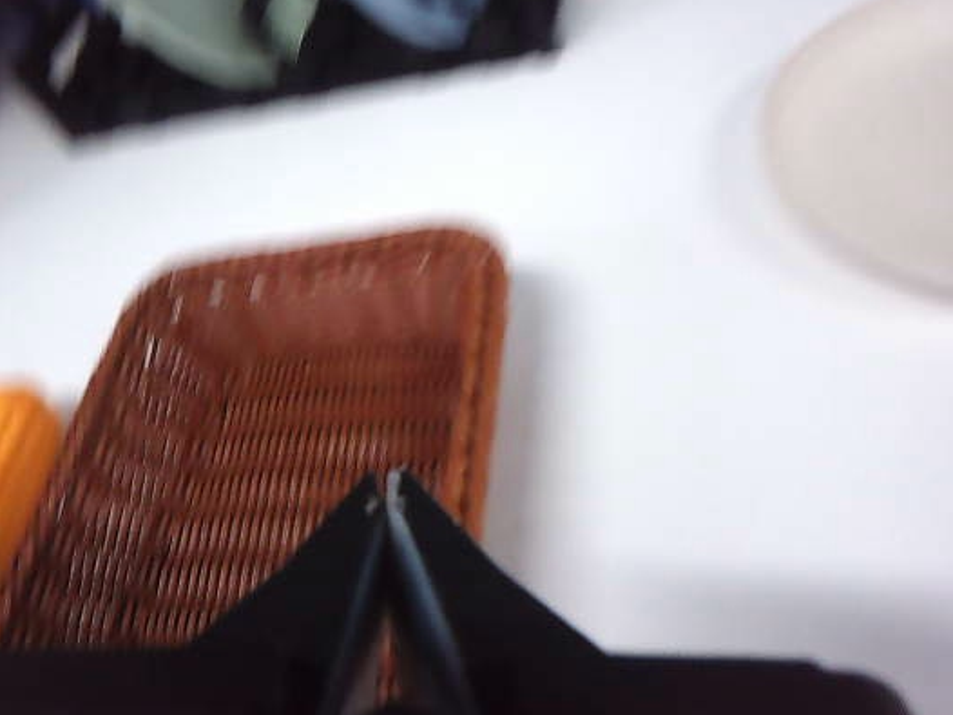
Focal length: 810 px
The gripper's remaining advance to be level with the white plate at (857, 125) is 274 millimetres.
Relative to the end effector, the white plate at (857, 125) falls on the right.
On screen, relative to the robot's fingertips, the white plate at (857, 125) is higher.
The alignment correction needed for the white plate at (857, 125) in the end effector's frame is 218 millimetres to the right and 26 millimetres up.
